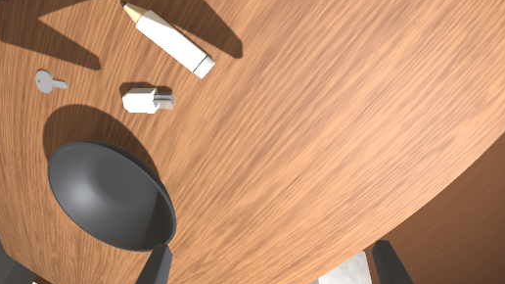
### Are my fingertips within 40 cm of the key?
yes

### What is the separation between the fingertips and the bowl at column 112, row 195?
23.1 cm

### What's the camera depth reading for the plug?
18.8 cm

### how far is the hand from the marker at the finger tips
14.6 cm

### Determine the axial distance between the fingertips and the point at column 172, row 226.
8.8 cm

